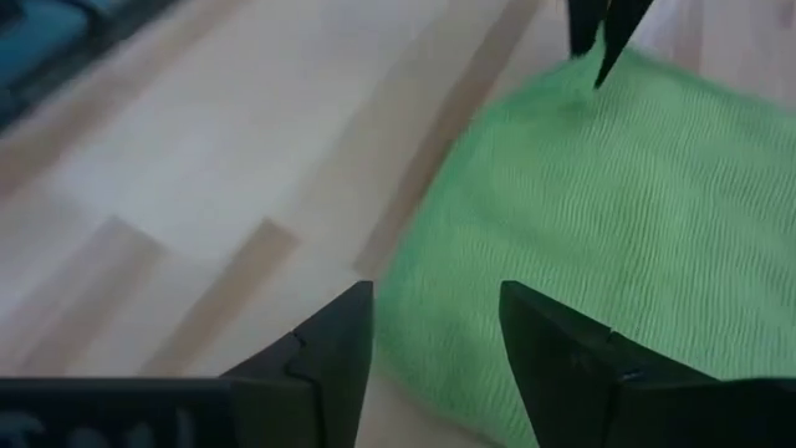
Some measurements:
the green towel at (612, 197) fingertip range	9.9 cm.
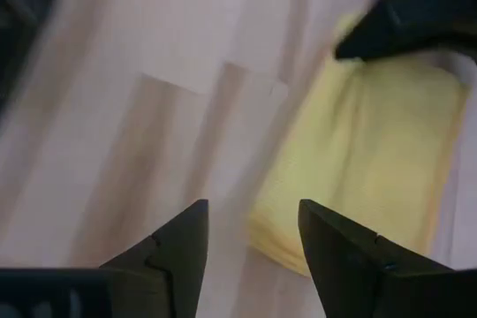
the bright yellow microfiber towel at (362, 160) fingertip range	10.8 cm.
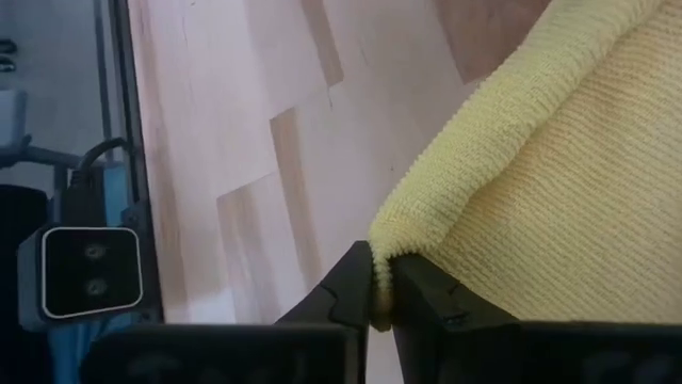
the bright yellow microfiber towel at (534, 203) fingertip range	5.1 cm.
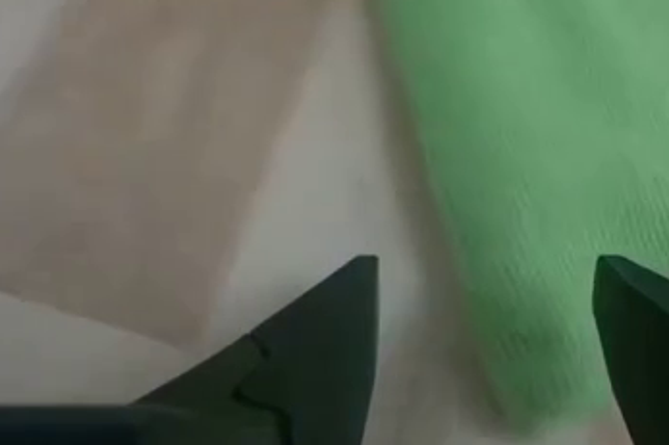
the green towel at (633, 131) fingertip range	7.8 cm.
